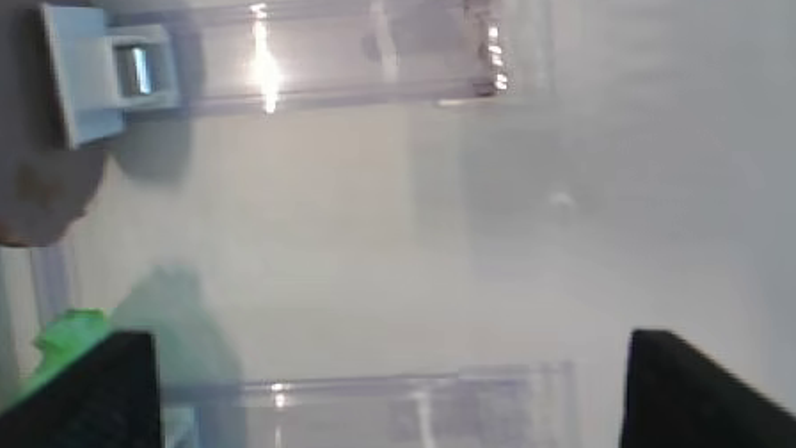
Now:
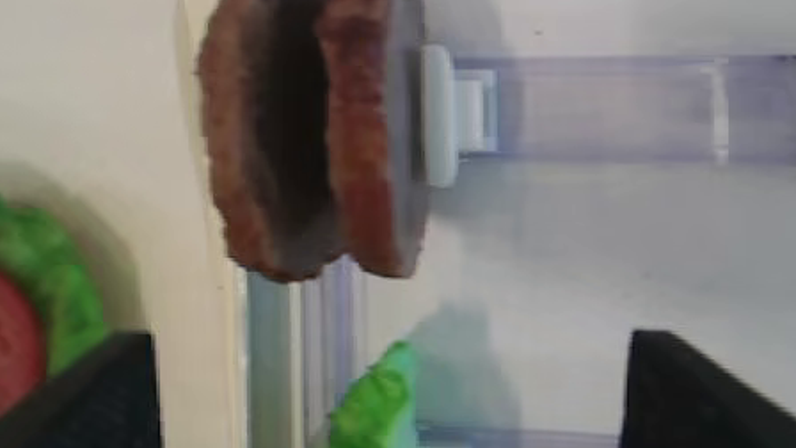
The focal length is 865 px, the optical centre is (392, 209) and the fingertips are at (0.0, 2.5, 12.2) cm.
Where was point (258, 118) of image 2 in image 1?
out of view
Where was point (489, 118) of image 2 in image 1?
[159, 73]
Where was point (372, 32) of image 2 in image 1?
out of view
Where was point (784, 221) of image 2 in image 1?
[461, 153]
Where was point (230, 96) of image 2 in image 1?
out of view
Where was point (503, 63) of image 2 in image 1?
[176, 15]
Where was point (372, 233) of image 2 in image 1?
out of view
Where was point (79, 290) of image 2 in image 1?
out of view
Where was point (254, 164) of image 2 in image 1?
out of view
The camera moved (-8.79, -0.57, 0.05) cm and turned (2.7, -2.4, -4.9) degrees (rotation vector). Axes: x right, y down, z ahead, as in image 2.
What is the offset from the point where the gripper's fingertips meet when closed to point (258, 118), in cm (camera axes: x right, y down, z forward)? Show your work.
In image 1: out of view, so can't triangulate
Depth by eye: about 20.8 cm
Right of the camera = (x - centre x) * depth / focal length = (258 - 392) * 20.8 / 865 = -3.2 cm
Down from the camera = (y - centre y) * depth / focal length = (118 - 209) * 20.8 / 865 = -2.2 cm
From the fingertips = (right, down, depth) - fingertips = (-3.2, -2.2, 20.8) - (0.0, 2.5, 12.2) = (-3.2, -4.7, 8.6) cm
Between the fingers? no
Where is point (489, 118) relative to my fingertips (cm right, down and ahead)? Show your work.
In image 1: (159, 73)
Lens distortion: small
Without the rotation = (159, 73) rotated by (-2.7, 2.4, 4.9) degrees = (209, 98)
Shift in x = 209 - 489 = -280 px
Pixels from centre = 209 - 392 = -183 px
Depth = (focal length * move right - pixels from centre * move ahead) / shift = (865 * (-8.79) - (-183) * 0.05) / (-280) = (-7603.35 - (-9.15)) / (-280) = -7594.2 / (-280) = 27.1 cm
Right of the camera = (x - centre x) * depth / focal length = (489 - 392) * 27.1 / 865 = 3.0 cm
Down from the camera = (y - centre y) * depth / focal length = (118 - 209) * 27.1 / 865 = -2.9 cm
From the fingertips = (right, down, depth) - fingertips = (3.0, -2.9, 27.1) - (0.0, 2.5, 12.2) = (3.0, -5.4, 14.9) cm
Between the fingers? no
